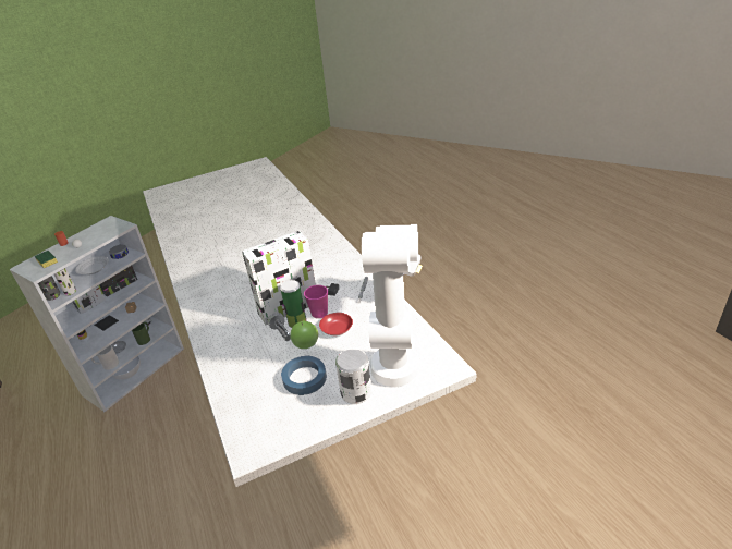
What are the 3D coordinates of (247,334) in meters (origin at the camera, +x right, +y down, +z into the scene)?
(-0.330, 0.168, 1.439)

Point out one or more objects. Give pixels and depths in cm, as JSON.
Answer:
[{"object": "can", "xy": [353, 376], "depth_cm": 115.2}, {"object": "bowl", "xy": [336, 324], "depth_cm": 144.2}, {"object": "box", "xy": [278, 270], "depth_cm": 140.2}]

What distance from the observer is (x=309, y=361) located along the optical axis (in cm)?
130.3

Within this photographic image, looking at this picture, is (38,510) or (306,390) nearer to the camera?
(306,390)

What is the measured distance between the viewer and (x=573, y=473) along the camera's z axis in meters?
2.065

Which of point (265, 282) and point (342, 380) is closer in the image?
point (342, 380)

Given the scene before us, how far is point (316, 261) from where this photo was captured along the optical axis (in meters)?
1.713

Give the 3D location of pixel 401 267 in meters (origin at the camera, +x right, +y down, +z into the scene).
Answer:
(0.071, -0.014, 1.088)

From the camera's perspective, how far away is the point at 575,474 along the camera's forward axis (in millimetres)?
2061

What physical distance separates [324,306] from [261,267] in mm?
208

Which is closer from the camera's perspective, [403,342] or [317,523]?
[403,342]

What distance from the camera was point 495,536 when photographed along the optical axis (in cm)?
188.3

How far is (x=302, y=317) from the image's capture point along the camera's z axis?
142.8 centimetres

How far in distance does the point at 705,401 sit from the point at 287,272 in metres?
1.921

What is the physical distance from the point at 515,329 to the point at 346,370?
1792 mm

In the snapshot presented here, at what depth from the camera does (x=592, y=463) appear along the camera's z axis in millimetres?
2095

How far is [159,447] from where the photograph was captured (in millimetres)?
2293

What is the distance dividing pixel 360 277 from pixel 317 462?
96.9cm
